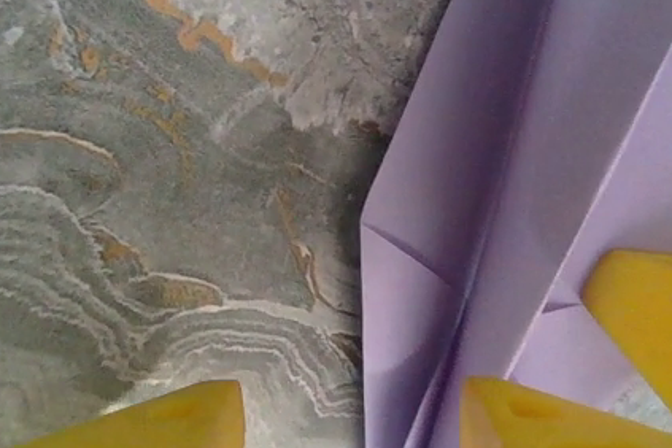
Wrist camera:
Using the gripper's own axes, the move from the fingertips to the pale-lavender paper plane is 4.0 cm to the right, 2.8 cm up and 4.1 cm forward.
